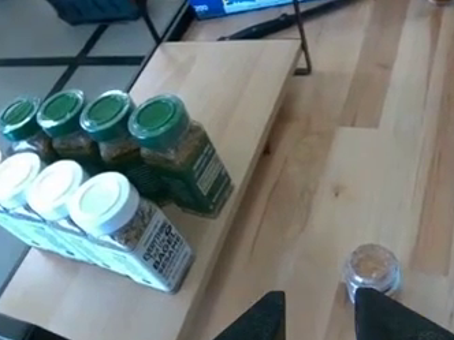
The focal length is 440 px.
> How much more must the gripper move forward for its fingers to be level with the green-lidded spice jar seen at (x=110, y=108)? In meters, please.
Around 0.258 meters forward.
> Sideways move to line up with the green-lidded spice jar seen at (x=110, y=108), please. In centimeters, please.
For the green-lidded spice jar seen at (x=110, y=108): 13.9 centimeters to the left.
